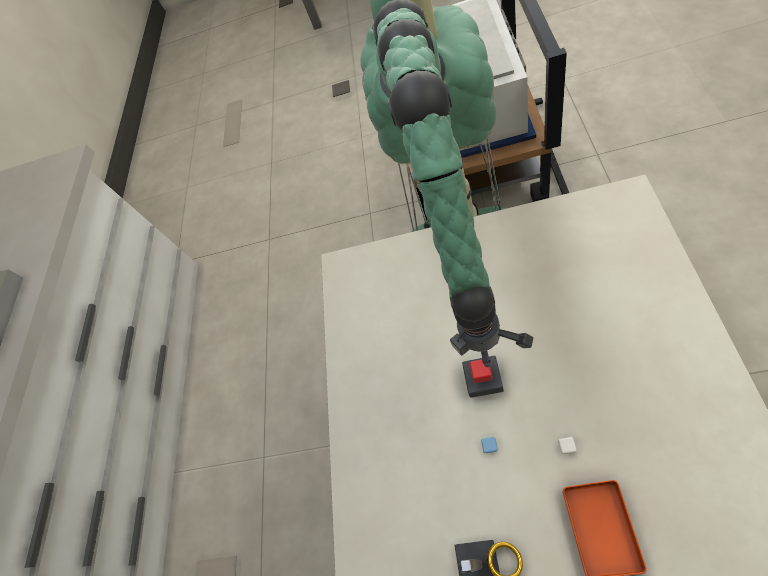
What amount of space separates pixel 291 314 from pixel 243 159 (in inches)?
50.02

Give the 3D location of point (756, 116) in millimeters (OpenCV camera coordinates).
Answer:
(1772, -816, 2282)

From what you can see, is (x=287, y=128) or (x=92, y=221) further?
(x=287, y=128)

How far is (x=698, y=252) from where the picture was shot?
6.704 feet

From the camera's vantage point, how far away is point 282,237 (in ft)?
8.902

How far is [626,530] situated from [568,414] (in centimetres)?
26.6

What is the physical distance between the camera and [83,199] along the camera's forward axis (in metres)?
2.029

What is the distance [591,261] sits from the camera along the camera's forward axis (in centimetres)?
135.5

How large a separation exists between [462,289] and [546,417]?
0.549 m

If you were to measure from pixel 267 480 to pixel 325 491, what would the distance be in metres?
0.275

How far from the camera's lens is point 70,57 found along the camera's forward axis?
3.162 m

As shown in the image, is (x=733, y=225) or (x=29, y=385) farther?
(x=733, y=225)

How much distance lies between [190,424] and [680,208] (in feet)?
8.139

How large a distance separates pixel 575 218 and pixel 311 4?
295.9 cm

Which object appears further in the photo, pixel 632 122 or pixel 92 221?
pixel 632 122

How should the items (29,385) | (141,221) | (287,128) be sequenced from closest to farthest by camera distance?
(29,385) → (141,221) → (287,128)

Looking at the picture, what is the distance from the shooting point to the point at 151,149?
3454 mm

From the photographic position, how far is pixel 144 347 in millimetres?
2191

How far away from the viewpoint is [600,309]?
4.210ft

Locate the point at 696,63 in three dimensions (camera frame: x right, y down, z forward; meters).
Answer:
(1.646, -1.182, 2.527)

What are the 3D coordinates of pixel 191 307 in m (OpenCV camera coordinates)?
(-1.053, 0.107, 2.624)

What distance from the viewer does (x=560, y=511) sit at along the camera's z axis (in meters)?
1.087

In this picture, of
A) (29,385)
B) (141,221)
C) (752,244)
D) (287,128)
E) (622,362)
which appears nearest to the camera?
(622,362)
